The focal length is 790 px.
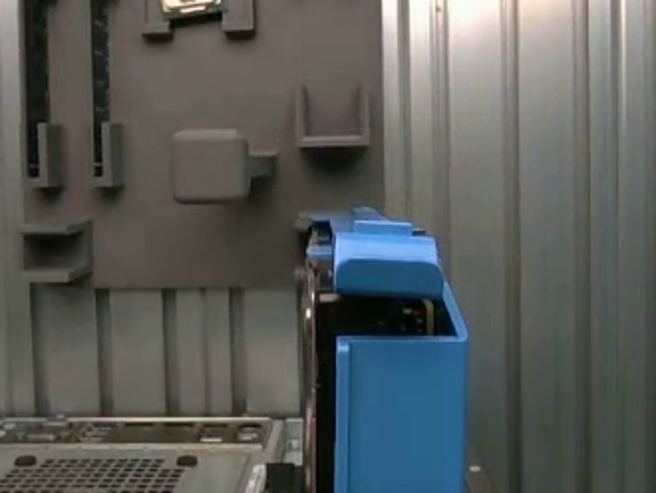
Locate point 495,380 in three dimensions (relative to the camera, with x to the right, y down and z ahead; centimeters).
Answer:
(9.7, 7.7, 46.0)

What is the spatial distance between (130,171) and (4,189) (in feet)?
0.261

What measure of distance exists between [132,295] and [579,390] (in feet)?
0.871

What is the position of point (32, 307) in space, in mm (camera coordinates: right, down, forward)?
(-176, 36, 468)

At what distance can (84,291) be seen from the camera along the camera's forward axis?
1.523 feet

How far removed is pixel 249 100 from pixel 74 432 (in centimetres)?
20.8

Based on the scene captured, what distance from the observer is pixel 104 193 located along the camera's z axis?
1.472ft

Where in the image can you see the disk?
(386, 388)

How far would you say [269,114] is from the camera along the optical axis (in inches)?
17.40

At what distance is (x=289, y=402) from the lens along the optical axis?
466 millimetres

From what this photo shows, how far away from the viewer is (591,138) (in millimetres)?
445

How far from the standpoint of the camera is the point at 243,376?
0.467m

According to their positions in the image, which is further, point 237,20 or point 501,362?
point 501,362

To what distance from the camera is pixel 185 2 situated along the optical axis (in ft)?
1.393

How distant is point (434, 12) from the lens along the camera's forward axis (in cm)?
44.1

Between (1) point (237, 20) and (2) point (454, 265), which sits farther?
(2) point (454, 265)

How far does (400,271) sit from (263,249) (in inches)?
13.35
